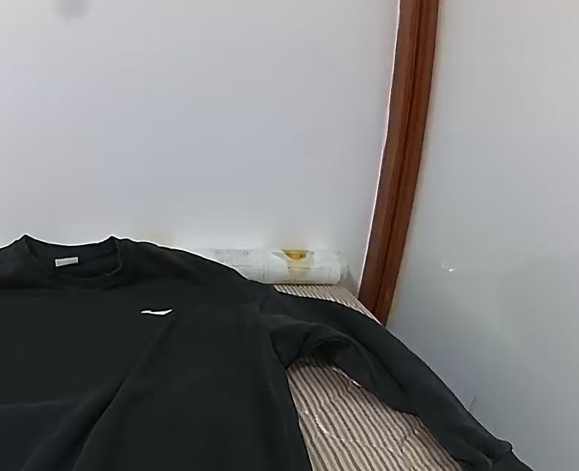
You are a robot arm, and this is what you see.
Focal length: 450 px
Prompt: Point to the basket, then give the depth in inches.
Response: Can't see any basket

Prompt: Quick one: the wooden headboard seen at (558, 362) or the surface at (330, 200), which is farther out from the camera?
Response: Not visible

Prompt: Locate a black long-sleeved sweatshirt and estimate the distance from the camera (inches).
Response: (77, 408), 15.5 in

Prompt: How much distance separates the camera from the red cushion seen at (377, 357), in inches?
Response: No red cushion in this image

Prompt: Can you tell how far the surface at (68, 241) is from the camera, in inches?
Response: 28.0 in

